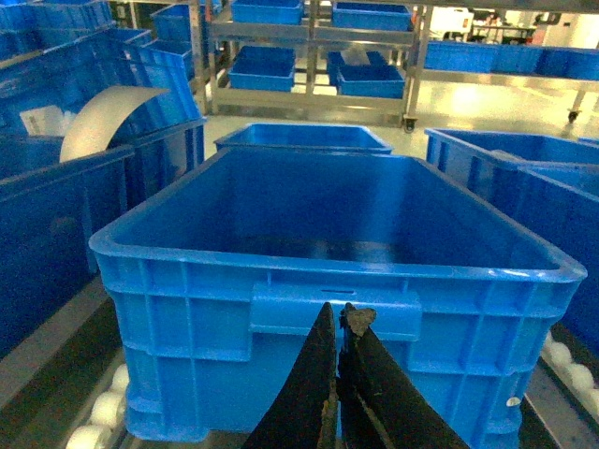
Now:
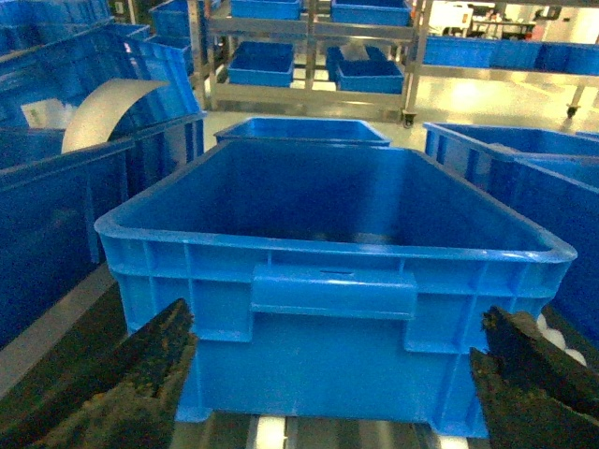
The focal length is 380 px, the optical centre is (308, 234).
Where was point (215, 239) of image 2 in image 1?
[213, 258]
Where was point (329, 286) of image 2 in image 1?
[331, 306]
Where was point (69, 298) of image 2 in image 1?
[65, 310]
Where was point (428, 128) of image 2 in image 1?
[429, 134]
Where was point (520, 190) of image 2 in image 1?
[524, 199]
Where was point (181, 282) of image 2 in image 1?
[177, 300]
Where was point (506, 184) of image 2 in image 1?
[510, 193]
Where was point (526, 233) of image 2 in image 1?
[533, 249]
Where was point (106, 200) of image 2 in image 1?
[104, 209]
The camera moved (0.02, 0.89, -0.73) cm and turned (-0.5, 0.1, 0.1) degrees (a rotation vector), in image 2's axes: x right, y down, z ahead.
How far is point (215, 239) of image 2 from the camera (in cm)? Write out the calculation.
Same point in image 1: (213, 258)
Lens distortion: small
Without the rotation = (213, 258) rotated by (0.5, -0.1, -0.1) degrees = (212, 255)
Shift in y = 255 - 239 = 16 px
Pixels from centre = 255 - 234 = 21 px
Depth = (focal length · move down - pixels from centre · move ahead) / shift = (380 · 0.89 - 21 · (-0.73)) / 16 = (338.2 - (-15.33)) / 16 = 353.53 / 16 = 22.1 cm
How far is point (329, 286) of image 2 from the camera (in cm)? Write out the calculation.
Same point in image 1: (331, 306)
Lens distortion: small
Without the rotation = (331, 306) rotated by (0.5, -0.1, -0.1) degrees = (330, 303)
Shift in y = 303 - 286 = 17 px
Pixels from centre = 303 - 234 = 69 px
Depth = (focal length · move down - pixels from centre · move ahead) / shift = (380 · 0.89 - 69 · (-0.73)) / 17 = (338.2 - (-50.37)) / 17 = 388.57 / 17 = 22.9 cm
